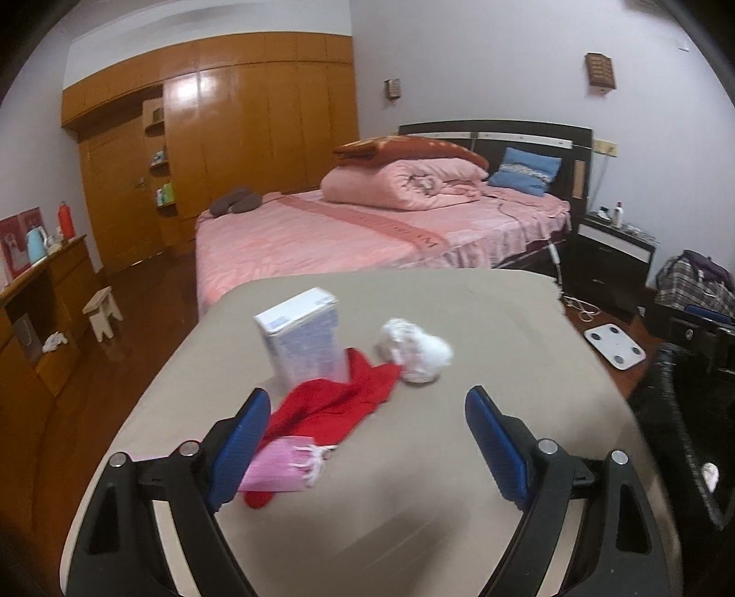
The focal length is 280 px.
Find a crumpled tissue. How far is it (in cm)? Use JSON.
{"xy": [415, 352], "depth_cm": 24.7}
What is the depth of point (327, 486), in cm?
18.1
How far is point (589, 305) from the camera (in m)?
1.227
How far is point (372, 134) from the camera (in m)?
2.862
